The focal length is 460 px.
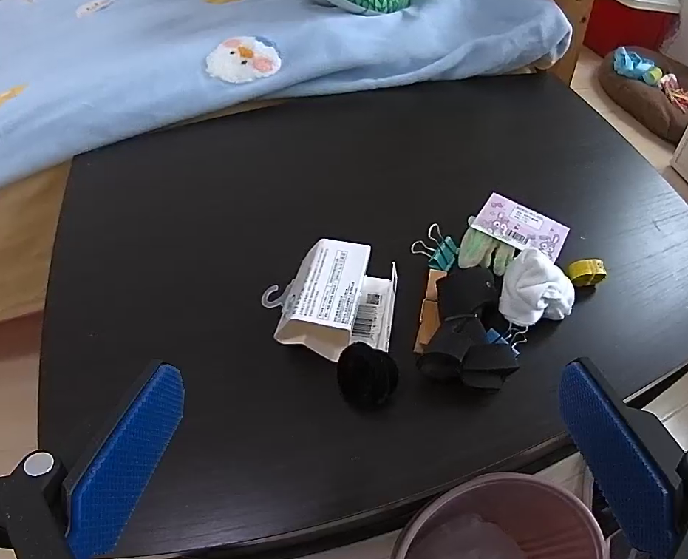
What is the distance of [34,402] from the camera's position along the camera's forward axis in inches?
24.79

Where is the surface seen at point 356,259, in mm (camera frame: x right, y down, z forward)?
(8, -12, 282)

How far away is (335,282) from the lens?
0.270 meters

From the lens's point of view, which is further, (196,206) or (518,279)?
(196,206)

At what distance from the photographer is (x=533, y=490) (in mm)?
390

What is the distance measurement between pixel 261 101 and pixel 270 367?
0.979 feet

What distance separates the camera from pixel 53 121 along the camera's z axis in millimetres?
402

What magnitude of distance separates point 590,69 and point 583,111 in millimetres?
1129

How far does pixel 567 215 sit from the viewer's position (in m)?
0.351

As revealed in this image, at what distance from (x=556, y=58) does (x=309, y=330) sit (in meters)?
0.471

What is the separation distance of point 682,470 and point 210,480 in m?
0.237

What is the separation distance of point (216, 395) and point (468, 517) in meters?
0.402

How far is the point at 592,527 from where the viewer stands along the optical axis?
346mm

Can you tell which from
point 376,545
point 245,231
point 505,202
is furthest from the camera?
point 376,545

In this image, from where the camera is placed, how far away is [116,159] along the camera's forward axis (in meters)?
0.408

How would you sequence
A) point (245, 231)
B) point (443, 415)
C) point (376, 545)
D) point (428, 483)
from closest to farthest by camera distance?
point (428, 483), point (443, 415), point (245, 231), point (376, 545)

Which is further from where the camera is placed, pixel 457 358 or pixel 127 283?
pixel 127 283

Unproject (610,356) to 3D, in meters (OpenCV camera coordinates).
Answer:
(0.182, 0.056, 0.273)

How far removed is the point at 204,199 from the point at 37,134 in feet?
0.783

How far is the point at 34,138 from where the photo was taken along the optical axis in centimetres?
39.9

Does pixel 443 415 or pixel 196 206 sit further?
pixel 196 206

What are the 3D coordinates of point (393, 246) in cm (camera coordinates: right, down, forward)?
(3.7, -2.4, 33.5)

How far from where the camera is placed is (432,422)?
0.837 ft
